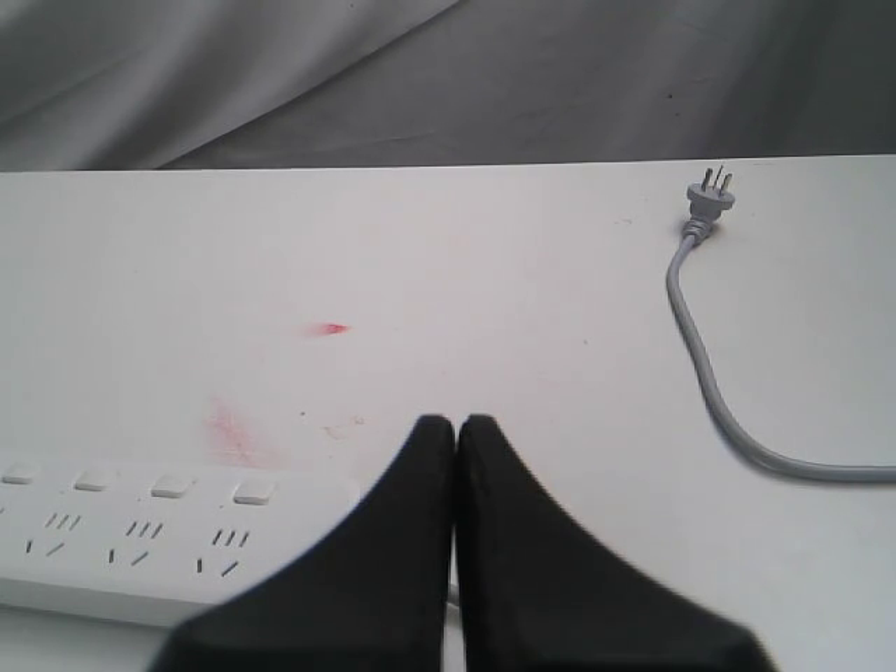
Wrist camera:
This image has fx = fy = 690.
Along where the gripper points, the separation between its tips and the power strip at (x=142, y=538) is 15.3 cm.
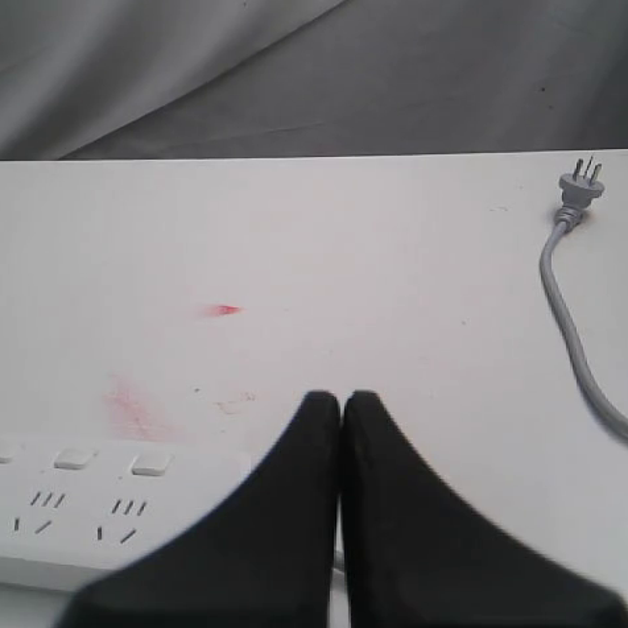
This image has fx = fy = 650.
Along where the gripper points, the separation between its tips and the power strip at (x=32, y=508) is 15.3 cm.
